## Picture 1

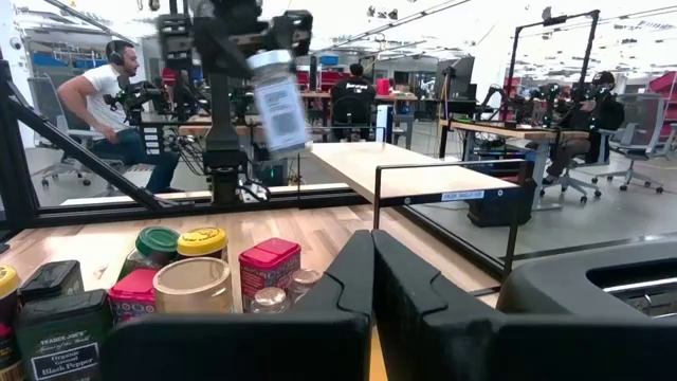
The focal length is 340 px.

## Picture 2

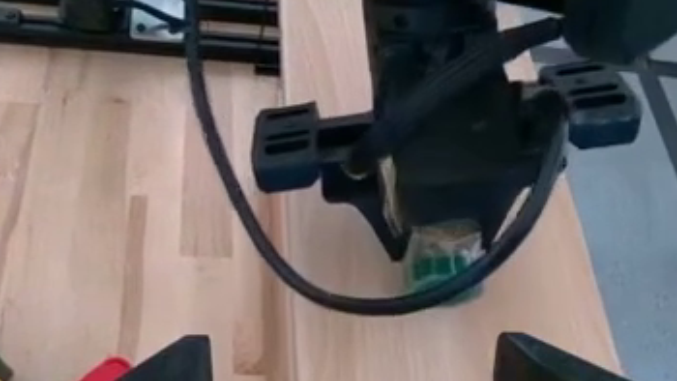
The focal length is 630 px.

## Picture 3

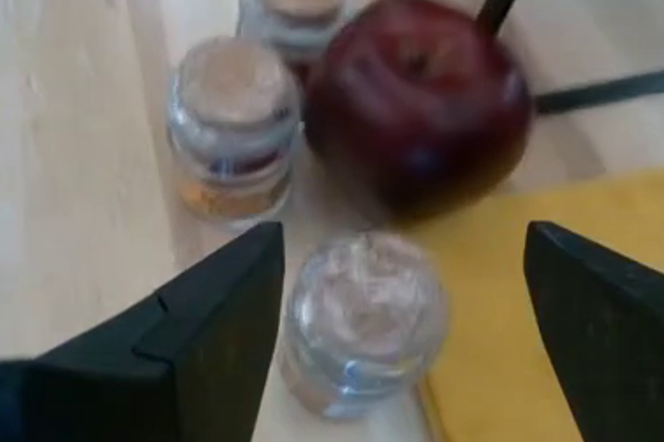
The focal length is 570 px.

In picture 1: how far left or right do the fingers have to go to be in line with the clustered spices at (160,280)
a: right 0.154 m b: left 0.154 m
b
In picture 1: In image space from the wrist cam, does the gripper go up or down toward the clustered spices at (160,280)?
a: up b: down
b
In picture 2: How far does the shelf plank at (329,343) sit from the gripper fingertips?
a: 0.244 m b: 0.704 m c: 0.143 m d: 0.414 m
a
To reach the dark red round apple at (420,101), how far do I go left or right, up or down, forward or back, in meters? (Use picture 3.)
Right 0.007 m, up 0.015 m, forward 0.051 m.
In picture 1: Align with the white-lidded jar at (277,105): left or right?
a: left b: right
a
